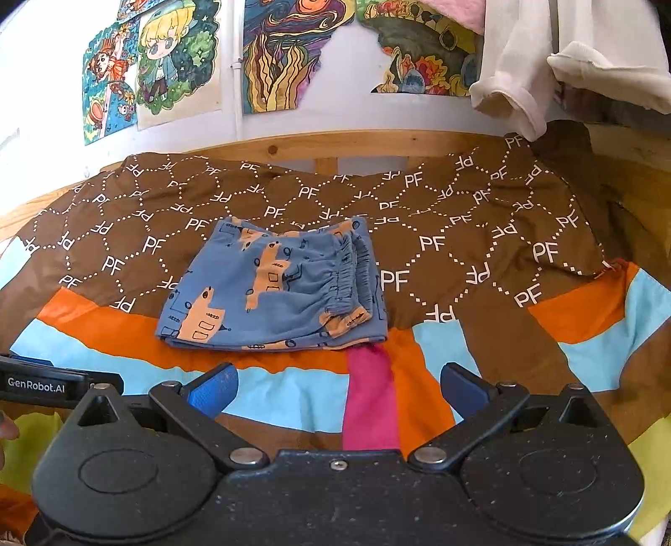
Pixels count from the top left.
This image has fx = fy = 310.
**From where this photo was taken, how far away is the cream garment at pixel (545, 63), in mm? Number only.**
259

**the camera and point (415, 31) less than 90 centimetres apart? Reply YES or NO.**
YES

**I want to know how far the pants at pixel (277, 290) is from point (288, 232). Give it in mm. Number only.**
123

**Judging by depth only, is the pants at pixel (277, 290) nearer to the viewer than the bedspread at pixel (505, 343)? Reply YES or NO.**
NO

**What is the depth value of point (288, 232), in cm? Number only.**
42.3

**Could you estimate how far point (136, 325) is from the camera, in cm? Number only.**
32.2

